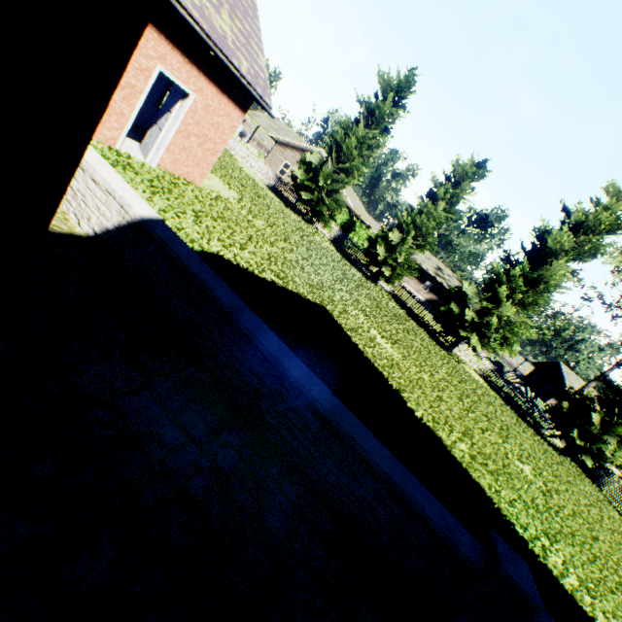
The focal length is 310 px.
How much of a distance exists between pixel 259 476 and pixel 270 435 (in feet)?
1.70

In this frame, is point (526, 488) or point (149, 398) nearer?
point (149, 398)

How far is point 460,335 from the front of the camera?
21391 mm

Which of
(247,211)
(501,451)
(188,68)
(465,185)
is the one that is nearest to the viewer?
(188,68)

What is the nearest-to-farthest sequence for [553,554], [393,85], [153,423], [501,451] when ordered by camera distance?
[153,423]
[553,554]
[501,451]
[393,85]

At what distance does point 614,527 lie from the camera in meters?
13.4

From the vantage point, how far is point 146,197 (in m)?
6.30

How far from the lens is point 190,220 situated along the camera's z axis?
23.9 ft

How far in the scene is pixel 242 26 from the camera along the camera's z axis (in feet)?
28.8

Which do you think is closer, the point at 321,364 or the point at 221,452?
the point at 221,452

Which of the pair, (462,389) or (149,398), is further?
(462,389)

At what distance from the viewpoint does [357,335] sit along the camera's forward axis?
9.18 m

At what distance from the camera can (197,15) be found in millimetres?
6734

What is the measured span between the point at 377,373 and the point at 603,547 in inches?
367

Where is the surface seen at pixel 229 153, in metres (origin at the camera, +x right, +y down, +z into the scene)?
(-6.78, -13.19, 25.97)

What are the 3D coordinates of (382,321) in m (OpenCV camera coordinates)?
(3.14, 0.45, 13.68)

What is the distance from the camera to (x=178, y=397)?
9.95 ft

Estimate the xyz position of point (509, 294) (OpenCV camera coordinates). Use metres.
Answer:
(12.36, -1.00, 19.34)

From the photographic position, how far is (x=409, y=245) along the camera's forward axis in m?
22.2

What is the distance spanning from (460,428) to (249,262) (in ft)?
24.5

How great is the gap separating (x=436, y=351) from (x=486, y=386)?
23.1 ft

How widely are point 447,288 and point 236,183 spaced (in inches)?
1388

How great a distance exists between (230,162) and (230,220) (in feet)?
45.2
